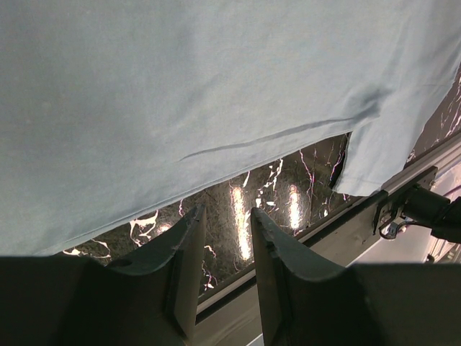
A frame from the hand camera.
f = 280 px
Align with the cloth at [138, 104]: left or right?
Left.
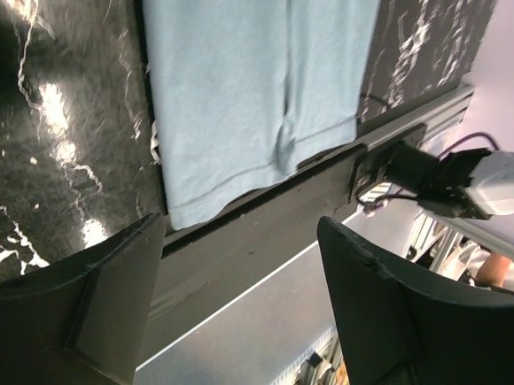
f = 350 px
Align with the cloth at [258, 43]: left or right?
Right.
